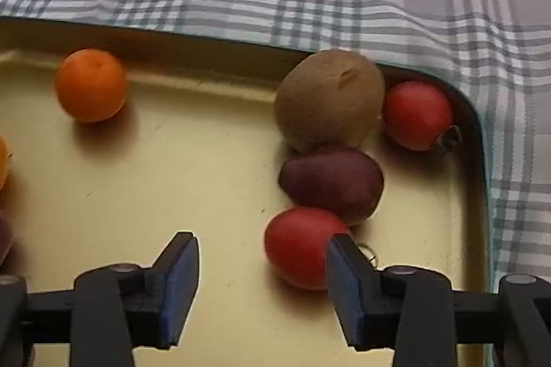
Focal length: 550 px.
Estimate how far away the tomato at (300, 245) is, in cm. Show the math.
Physical span: about 3.4 cm
Opposite edges: (285, 284), (315, 208)
Span in the image = sqrt((315 - 285)^2 + (284 - 208)^2) = 82 px
Distance = focal length * physical span / span in the image = 550 * 3.4 / 82 = 22.8 cm
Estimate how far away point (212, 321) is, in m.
0.222
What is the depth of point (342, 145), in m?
0.244
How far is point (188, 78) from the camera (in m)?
0.297
